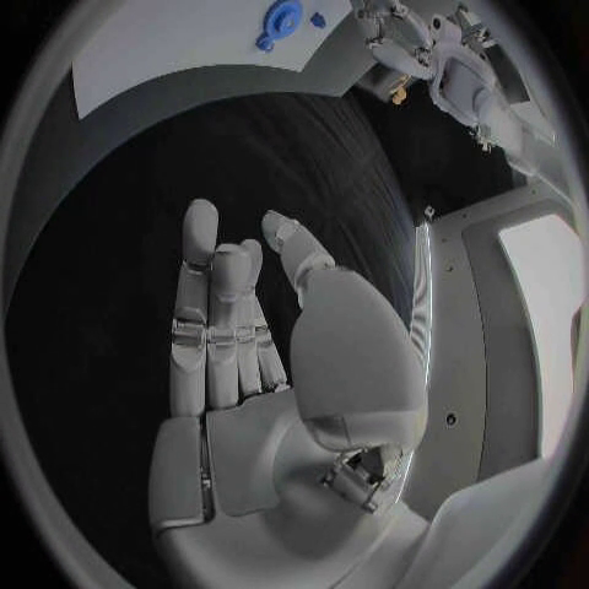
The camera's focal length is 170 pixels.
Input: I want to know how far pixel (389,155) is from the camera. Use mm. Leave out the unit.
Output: 1957
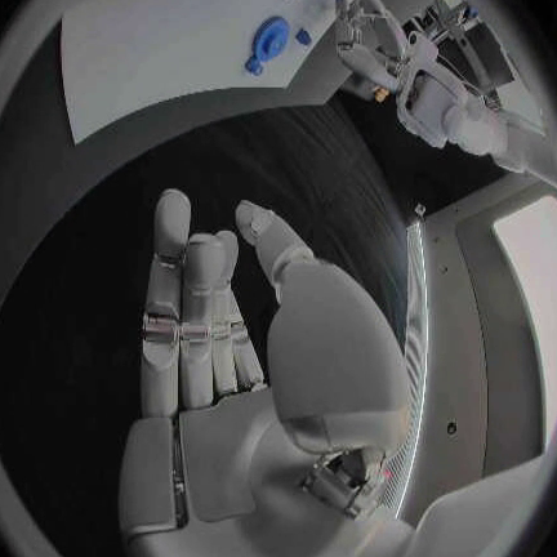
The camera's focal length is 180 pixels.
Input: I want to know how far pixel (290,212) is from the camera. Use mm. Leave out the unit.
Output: 812
